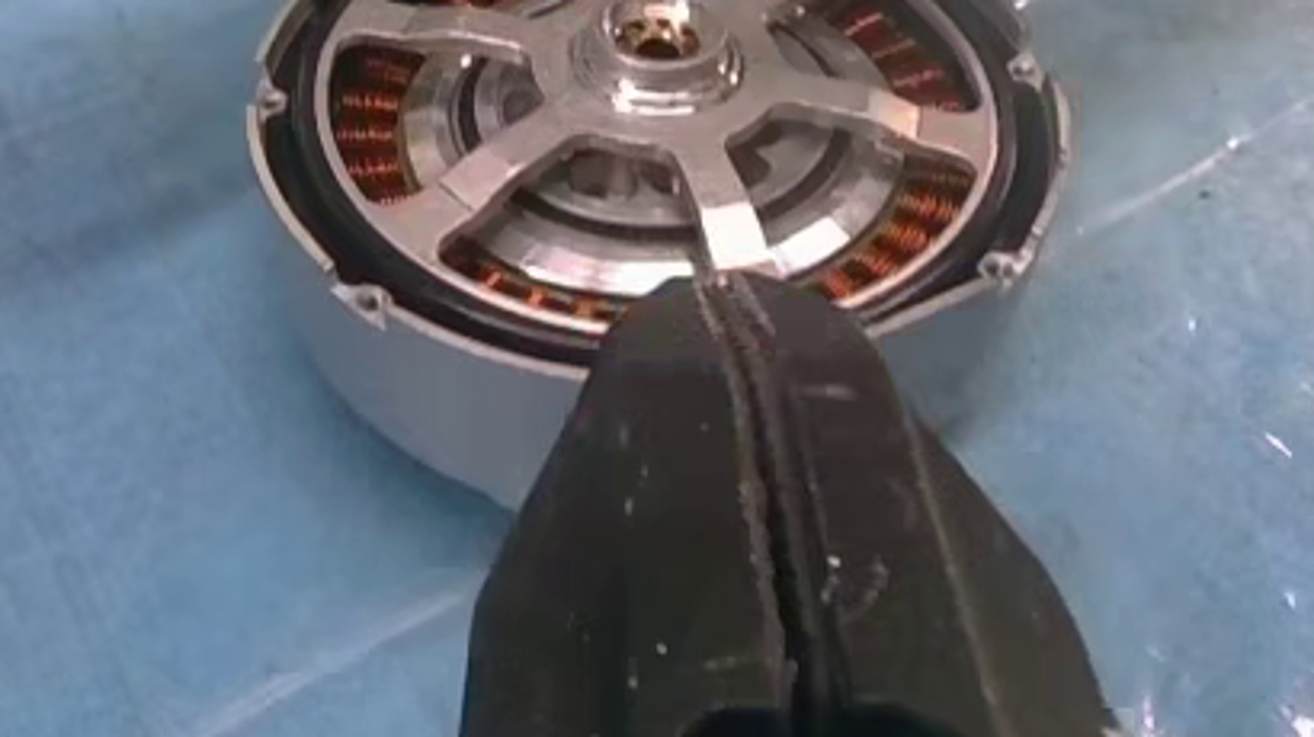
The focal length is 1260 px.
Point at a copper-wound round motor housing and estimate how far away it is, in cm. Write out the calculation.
Pixel: (594, 91)
Opposite edges: (286, 236), (1058, 93)
Size in the image = √((1058 - 286)² + (236 - 93)²) = 785 px
Physical size ≈ 9.5 cm
Distance from the camera = focal length · physical size / size in the image = 1260 · 9.5 / 785 = 15.2 cm
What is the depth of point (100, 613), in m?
0.136
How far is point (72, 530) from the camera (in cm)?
14.3
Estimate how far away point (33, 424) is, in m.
0.154
